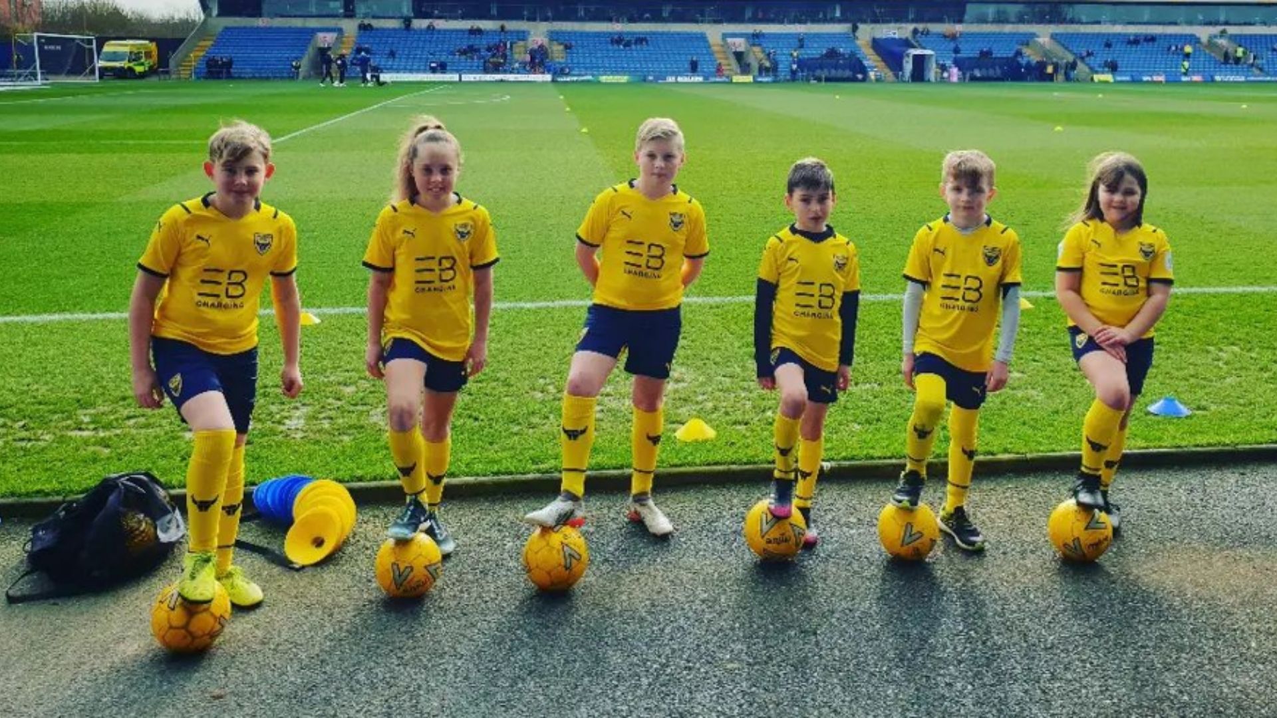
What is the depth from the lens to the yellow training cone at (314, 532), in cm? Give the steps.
Edges: (285, 555), (339, 514)
Real span across the line of sight ≈ 33.6 cm
Span in the image = √((339 − 285)² + (555 − 514)²) = 68 px
Focal length ≈ 1010 px
Distance = focal length × real span ÷ span in the image = 1010 × 33.6 ÷ 68 = 499.1 cm
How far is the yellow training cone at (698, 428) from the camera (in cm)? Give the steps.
Edges: (675, 435), (716, 433)
Real span across the line of sight ≈ 26.5 cm
Span in the image = √((716 − 675)² + (435 − 433)²) = 41 px
Distance = focal length × real span ÷ span in the image = 1010 × 26.5 ÷ 41 = 652.8 cm
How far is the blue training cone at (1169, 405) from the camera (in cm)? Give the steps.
Edges: (1147, 407), (1191, 413)
Real span across the line of sight ≈ 29.4 cm
Span in the image = √((1191 − 1147)² + (413 − 407)²) = 44 px
Distance = focal length × real span ÷ span in the image = 1010 × 29.4 ÷ 44 = 674.9 cm
